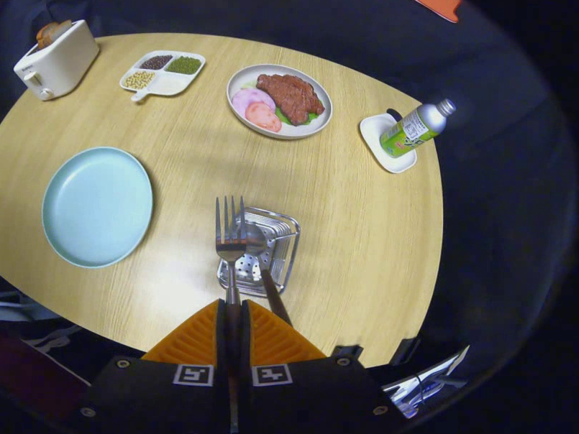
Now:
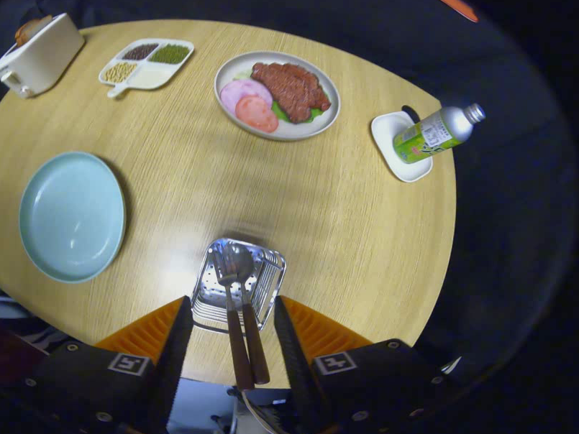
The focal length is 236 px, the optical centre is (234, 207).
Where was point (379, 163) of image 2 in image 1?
[368, 157]
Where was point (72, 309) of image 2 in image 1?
[92, 294]
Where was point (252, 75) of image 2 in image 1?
[258, 85]
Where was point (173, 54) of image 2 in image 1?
[187, 65]
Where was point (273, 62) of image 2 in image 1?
[274, 73]
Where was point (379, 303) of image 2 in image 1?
[380, 281]
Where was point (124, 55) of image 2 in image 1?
[142, 65]
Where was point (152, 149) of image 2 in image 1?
[173, 147]
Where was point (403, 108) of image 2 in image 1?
[388, 111]
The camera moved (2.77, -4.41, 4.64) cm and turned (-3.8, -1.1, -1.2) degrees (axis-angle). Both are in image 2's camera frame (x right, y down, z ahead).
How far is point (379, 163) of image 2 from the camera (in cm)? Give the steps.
In image 1: (368, 157)
Lens distortion: too large to triangulate
Depth ≈ 32.4 cm
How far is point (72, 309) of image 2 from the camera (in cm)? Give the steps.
In image 1: (92, 294)
Lens distortion: too large to triangulate
Depth ≈ 27.4 cm
